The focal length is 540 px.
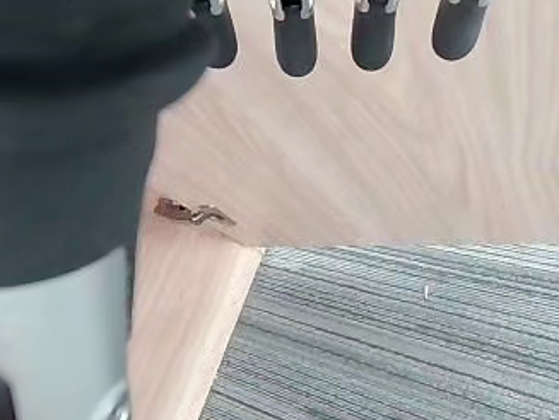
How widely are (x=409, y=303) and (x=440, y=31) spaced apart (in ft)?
1.689

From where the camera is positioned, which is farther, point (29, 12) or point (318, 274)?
point (318, 274)

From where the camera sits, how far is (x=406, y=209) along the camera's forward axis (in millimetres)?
570

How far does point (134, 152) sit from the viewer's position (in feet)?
0.196

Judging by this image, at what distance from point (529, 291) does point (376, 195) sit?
210 mm

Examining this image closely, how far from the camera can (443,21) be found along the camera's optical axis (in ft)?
0.560

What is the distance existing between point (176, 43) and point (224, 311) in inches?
27.14

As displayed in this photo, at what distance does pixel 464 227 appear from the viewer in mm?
588

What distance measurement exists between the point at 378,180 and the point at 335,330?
23.7 centimetres

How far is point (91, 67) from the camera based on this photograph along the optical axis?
0.169 feet

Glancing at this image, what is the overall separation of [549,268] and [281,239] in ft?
1.020

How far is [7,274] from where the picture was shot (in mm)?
58

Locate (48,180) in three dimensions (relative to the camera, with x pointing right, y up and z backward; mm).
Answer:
(-24, 3, -54)

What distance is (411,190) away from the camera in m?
0.529

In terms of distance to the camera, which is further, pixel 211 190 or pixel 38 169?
pixel 211 190

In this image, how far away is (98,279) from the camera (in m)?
0.065

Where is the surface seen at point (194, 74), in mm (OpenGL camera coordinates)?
(-10, 16, -62)

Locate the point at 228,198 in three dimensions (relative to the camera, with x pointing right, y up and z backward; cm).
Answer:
(-6.0, 1.3, -62.4)

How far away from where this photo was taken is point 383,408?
0.603m

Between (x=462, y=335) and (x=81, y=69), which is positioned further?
(x=462, y=335)
